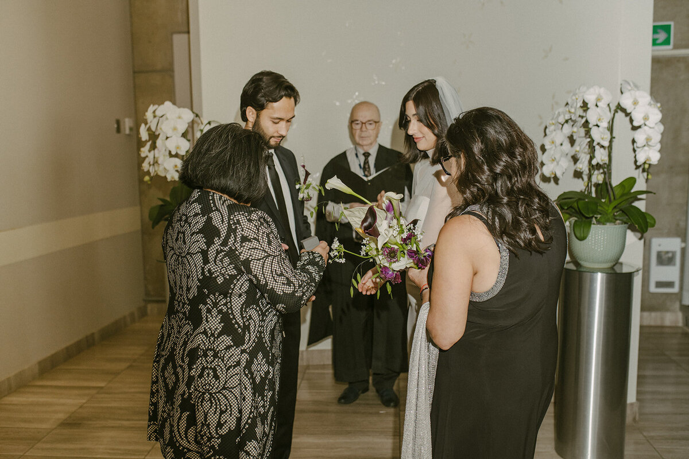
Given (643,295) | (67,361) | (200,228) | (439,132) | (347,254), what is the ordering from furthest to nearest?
(643,295)
(67,361)
(347,254)
(439,132)
(200,228)

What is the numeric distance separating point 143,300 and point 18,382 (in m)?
1.91

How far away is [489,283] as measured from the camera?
1.48m

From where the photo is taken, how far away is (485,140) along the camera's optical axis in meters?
1.48

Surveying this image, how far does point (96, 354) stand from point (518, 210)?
12.9 ft

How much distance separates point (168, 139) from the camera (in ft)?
9.55

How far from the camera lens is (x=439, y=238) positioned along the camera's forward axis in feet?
4.83

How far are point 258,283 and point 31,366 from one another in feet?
9.76

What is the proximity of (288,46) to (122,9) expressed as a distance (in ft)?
7.90

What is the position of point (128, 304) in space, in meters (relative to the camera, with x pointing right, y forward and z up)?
(-2.08, 5.27, -0.72)

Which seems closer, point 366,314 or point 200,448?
point 200,448

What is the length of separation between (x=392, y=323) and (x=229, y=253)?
2048 millimetres

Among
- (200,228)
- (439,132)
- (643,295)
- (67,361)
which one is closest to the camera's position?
(200,228)

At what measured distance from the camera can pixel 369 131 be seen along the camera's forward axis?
11.2ft

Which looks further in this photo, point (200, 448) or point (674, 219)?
point (674, 219)

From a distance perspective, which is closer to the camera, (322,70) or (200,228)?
(200,228)

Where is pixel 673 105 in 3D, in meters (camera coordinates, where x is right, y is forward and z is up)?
(2.89, 4.79, 1.09)

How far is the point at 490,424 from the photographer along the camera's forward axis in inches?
63.7

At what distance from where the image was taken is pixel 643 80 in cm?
308

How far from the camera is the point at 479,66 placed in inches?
138

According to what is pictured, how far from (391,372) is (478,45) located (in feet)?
7.14

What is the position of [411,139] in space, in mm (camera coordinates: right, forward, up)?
(325, 2656, 439)

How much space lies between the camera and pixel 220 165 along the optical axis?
5.53 ft
